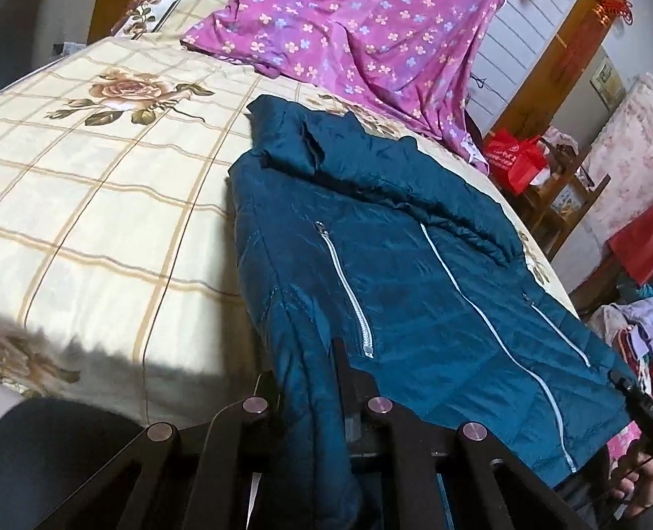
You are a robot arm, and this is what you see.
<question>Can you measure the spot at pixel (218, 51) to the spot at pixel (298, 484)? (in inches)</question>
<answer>38 inches</answer>
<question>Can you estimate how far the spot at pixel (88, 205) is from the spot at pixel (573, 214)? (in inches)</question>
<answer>77 inches</answer>
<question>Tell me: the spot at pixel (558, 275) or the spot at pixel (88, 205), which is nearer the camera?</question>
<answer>the spot at pixel (88, 205)</answer>
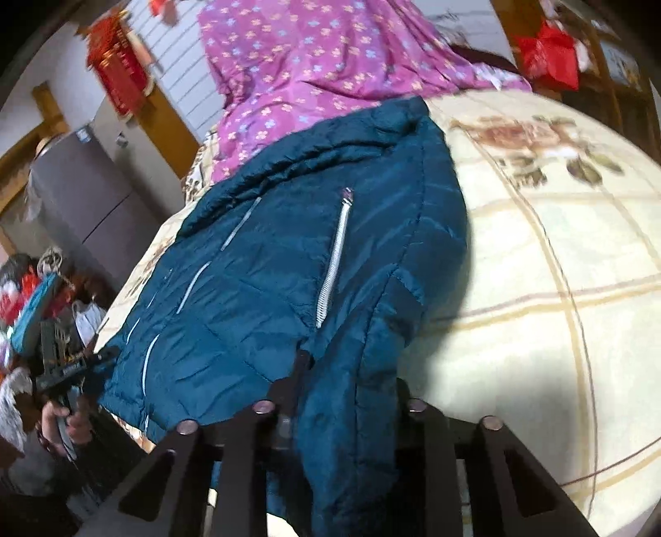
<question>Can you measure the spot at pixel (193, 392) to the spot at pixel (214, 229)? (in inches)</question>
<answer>13 inches</answer>
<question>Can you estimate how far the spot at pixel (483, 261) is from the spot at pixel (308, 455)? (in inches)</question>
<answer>6 inches</answer>
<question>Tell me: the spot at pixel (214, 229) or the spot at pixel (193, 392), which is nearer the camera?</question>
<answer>the spot at pixel (193, 392)</answer>
